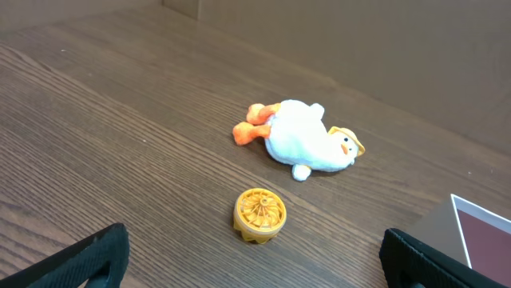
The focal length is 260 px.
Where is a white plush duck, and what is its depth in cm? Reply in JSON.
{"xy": [307, 148], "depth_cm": 30.9}
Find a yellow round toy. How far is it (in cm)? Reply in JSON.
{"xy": [259, 208], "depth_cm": 25.1}
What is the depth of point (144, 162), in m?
0.290
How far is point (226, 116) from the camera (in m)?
0.389
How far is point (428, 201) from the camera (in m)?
0.362
